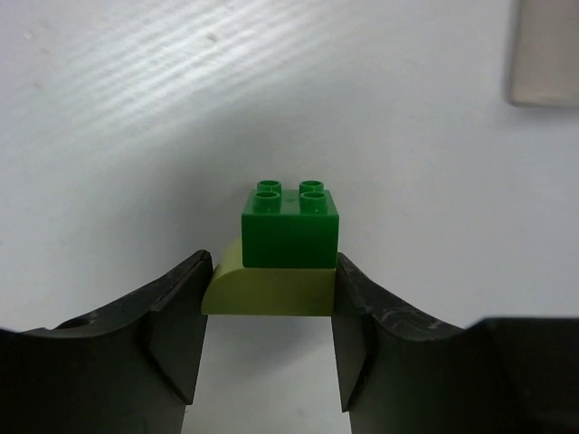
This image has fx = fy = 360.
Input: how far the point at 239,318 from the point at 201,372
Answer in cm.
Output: 4.0 centimeters
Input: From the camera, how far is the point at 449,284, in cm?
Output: 21.4 centimeters
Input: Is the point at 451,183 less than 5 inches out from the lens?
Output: no
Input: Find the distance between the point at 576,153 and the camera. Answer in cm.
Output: 20.2 centimeters
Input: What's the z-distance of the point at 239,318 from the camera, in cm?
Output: 19.4 centimeters
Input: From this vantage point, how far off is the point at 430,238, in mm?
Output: 201 millimeters
